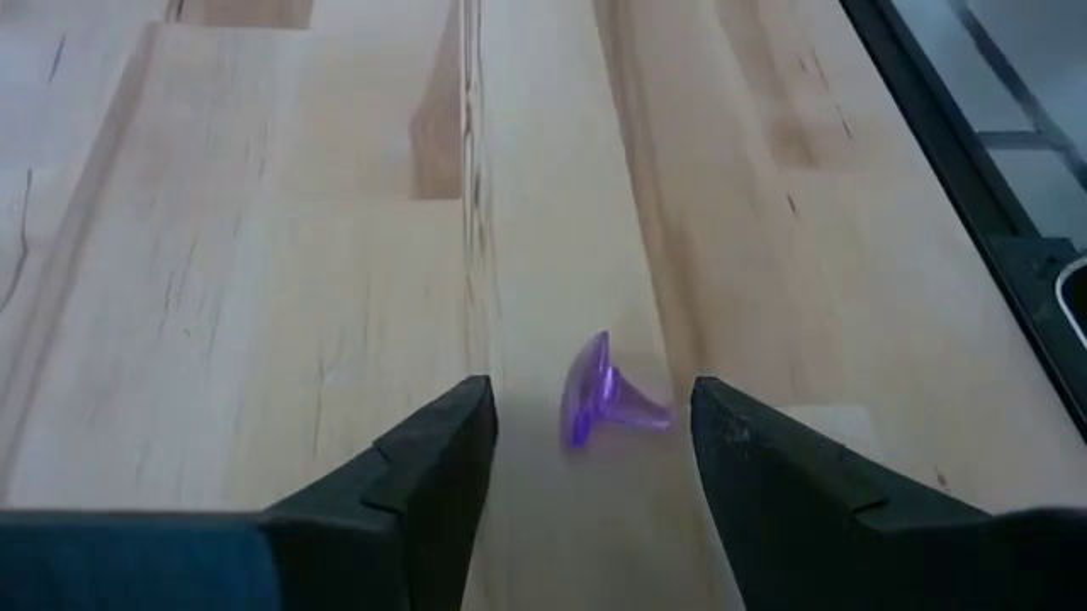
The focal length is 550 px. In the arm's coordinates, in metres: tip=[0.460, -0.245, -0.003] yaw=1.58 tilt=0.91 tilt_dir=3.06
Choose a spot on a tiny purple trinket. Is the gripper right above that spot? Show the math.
Tiny purple trinket: pixel (605, 399)
Spot straight below the gripper: (596, 408)
Offset right in the picture ≈ 0.002 m
Offset up in the picture ≈ 0.002 m
Picture right, in the arm's axes = (cos(yaw), sin(yaw)) = (cos(1.58), sin(1.58)) = (-0.009, 1.000)
Picture up, in the arm's axes = (-sin(yaw), cos(yaw)) = (-1.000, -0.009)
Move = offset right × picture right + offset up × picture up = 0.002 × (-0.009, 1.000) + 0.002 × (-1.000, -0.009) = (-0.002, 0.002) m
New position = tip + move = (0.460, -0.245) + (-0.002, 0.002) = (0.458, -0.243) m
Distance to move = √((-0.002)² + 0.002²) = 0.003 m
Lined up (within 0.02 m)? 0.003 < 0.02, so yes
